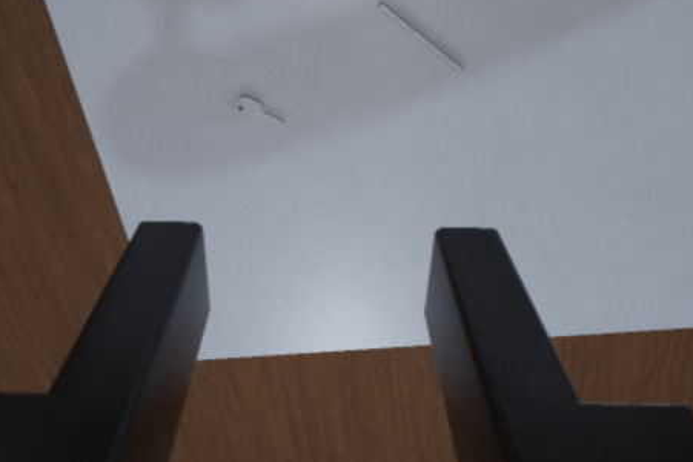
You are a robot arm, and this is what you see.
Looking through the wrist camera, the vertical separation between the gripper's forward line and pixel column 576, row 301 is 255 mm down.
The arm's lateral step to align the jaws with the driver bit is 63 mm to the right.
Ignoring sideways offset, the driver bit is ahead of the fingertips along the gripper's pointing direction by 278 mm.
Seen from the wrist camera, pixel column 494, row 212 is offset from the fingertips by 130 mm to the right.
